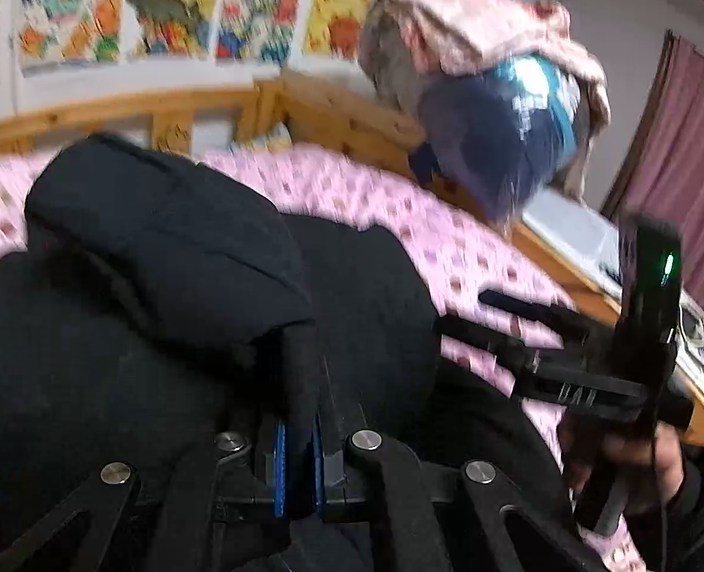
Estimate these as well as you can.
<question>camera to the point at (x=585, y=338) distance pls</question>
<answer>22 cm.</answer>
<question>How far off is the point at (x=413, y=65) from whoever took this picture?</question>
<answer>57 cm.</answer>
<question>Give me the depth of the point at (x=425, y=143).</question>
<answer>63 cm.</answer>
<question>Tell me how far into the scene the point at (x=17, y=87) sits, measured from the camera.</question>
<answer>49 cm.</answer>
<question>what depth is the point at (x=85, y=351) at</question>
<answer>10 cm.</answer>
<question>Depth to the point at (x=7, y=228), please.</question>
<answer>25 cm.</answer>
